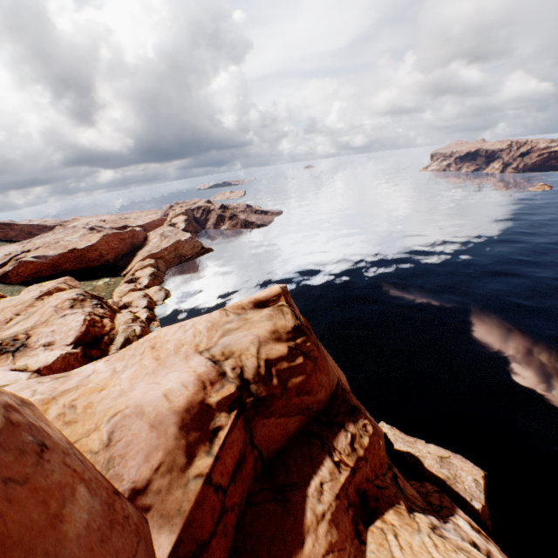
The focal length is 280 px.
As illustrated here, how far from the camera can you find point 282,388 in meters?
13.5

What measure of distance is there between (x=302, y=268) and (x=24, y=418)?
220 feet

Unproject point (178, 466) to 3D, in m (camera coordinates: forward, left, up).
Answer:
(9.53, 3.44, -6.42)

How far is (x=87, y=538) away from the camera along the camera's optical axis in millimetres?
3648

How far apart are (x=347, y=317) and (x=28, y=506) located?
48147 millimetres

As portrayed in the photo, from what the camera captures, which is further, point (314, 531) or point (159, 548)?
point (314, 531)

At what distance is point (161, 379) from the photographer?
1249 cm

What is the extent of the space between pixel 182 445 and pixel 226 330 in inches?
257

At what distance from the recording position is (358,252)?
7512cm

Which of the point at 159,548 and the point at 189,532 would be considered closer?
the point at 159,548

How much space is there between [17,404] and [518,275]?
70.6 meters

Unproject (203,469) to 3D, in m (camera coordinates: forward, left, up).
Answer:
(9.62, 2.60, -6.57)

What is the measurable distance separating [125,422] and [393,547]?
11.3 meters

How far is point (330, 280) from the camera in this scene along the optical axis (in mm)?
62562

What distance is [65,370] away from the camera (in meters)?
39.2

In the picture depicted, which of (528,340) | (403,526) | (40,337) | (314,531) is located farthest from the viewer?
(40,337)

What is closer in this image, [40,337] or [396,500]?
[396,500]

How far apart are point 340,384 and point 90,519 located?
15.4m

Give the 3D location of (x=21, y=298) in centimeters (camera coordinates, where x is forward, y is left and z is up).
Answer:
(5525, 5102, -388)

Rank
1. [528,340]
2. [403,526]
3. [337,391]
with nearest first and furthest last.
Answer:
[403,526]
[337,391]
[528,340]

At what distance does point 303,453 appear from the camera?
12805 mm

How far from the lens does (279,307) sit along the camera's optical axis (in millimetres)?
17812

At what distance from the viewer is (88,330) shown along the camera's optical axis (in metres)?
43.6
